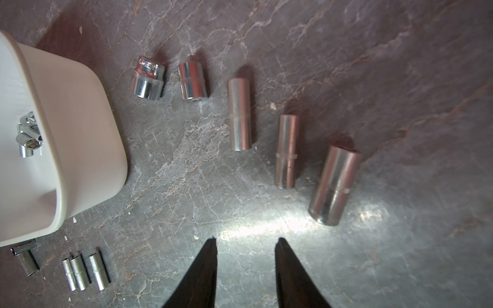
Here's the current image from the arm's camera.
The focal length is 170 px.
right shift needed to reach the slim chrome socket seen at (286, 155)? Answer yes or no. Yes
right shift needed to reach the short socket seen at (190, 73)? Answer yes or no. No
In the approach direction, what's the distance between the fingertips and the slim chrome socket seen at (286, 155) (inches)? Around 1.6 in to go.
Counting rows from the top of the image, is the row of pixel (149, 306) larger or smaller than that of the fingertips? The row number is larger for pixel (149, 306).
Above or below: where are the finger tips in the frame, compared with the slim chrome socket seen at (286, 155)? In the frame, the finger tips are below the slim chrome socket seen at (286, 155).
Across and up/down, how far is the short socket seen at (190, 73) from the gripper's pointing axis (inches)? Move 1.6 in to the left and 3.1 in up.
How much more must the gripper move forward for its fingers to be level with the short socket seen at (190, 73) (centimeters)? 8.0 cm more.
